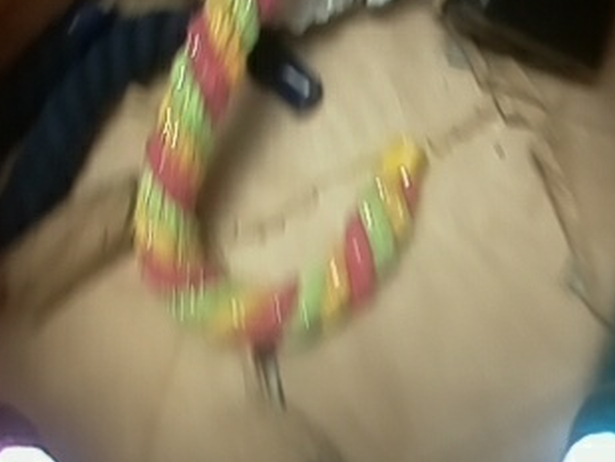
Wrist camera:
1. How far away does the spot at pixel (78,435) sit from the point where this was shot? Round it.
approx. 0.20 m
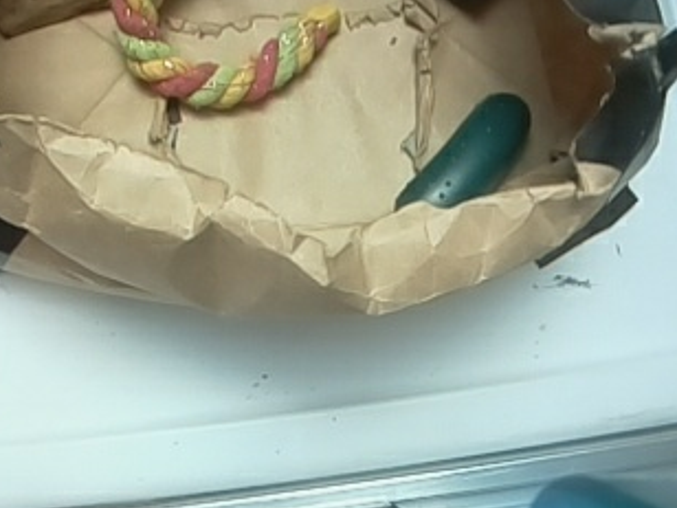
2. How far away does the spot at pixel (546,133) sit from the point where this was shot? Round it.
approx. 0.29 m
